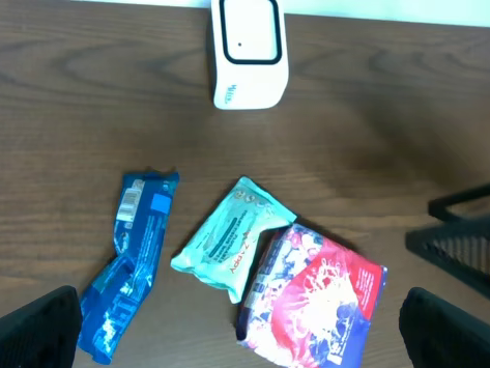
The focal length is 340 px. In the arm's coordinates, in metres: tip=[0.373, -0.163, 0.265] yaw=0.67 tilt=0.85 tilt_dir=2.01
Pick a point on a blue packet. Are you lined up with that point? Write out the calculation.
Blue packet: at (117, 291)
Going straight down, the gripper lands at: (168, 313)
Gap right in the picture ≈ -0.050 m
Gap up in the picture ≈ 0.018 m
Picture right, in the arm's axes = (cos(yaw), sin(yaw)) = (cos(0.67), sin(0.67)) = (0.784, 0.621)
Picture up, in the arm's axes = (-sin(yaw), cos(yaw)) = (-0.621, 0.784)
Move = gap right · picture right + gap up · picture up = -0.050 · (0.784, 0.621) + 0.018 · (-0.621, 0.784) = (-0.050, -0.017) m
New position = tip + move = (0.373, -0.163) + (-0.050, -0.017) = (0.323, -0.180) m
Length of the move = √((-0.050)² + (-0.017)²) = 0.053 m
Lined up (within 0.02 m)? 0.053 ≥ 0.02, so no
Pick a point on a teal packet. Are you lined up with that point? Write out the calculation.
Teal packet: at (217, 255)
Going straight down, the gripper lands at: (168, 313)
Gap right in the picture ≈ 0.043 m
Gap up in the picture ≈ 0.057 m
Picture right, in the arm's axes = (cos(yaw), sin(yaw)) = (cos(0.67), sin(0.67)) = (0.784, 0.621)
Picture up, in the arm's axes = (-sin(yaw), cos(yaw)) = (-0.621, 0.784)
Move = gap right · picture right + gap up · picture up = 0.043 · (0.784, 0.621) + 0.057 · (-0.621, 0.784) = (-0.002, 0.071) m
New position = tip + move = (0.373, -0.163) + (-0.002, 0.071) = (0.371, -0.092) m
Length of the move = √((-0.002)² + 0.071²) = 0.071 m
Lined up (within 0.02 m)? 0.071 ≥ 0.02, so no
